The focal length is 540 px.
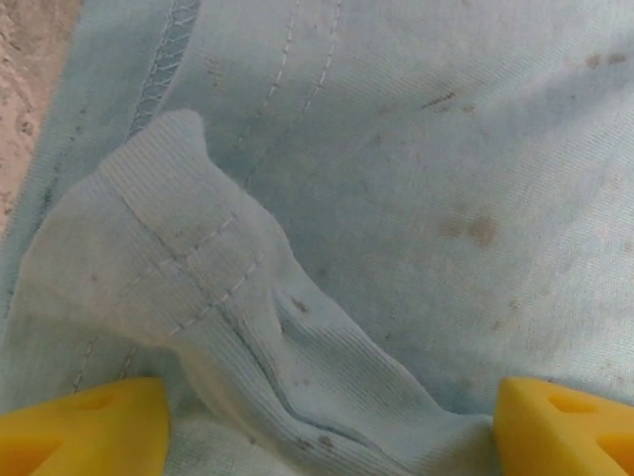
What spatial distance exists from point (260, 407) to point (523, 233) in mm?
56

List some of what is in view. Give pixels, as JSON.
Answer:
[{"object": "bunched ribbed band", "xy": [246, 303]}]

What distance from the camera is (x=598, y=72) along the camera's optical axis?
0.10 meters

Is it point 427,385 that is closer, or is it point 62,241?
point 62,241

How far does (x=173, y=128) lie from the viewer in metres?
0.08

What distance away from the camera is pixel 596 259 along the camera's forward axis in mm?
101

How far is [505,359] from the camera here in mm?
101

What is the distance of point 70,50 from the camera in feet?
0.28

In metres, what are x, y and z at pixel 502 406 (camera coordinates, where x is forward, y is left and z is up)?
(0.092, -0.031, -0.028)

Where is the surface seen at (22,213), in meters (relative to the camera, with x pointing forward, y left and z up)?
(0.088, 0.048, 0.004)

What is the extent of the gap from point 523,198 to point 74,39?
0.08m

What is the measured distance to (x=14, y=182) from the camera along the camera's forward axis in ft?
0.29

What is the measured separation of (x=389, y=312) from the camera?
98mm

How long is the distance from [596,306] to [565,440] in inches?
1.60

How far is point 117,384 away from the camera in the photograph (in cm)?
8.7

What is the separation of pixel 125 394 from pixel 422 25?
0.256ft
